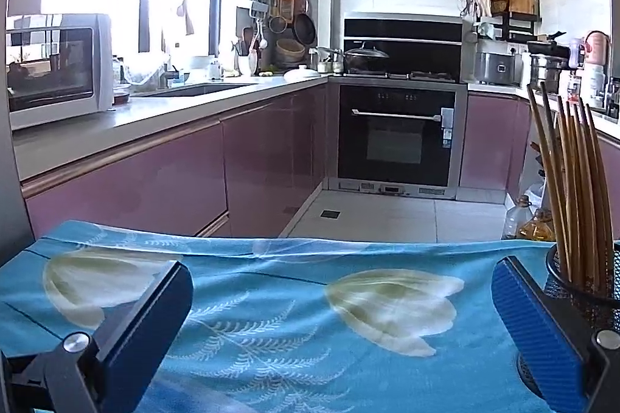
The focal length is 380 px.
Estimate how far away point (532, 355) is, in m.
0.082
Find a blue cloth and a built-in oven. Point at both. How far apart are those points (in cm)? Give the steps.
Blue cloth: pixel (335, 391), depth ≈ 22.4 cm
Built-in oven: pixel (399, 130), depth ≈ 244.4 cm
Gap in the image plane ≈ 51.3 cm
Depth gap = 244.4 - 22.4 = 222.0 cm
Total distance = √(gap in the image plane² + depth gap²) = √(51.3² + 222.0²) = 227.9 cm
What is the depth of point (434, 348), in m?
0.266
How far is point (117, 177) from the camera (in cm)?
68.2
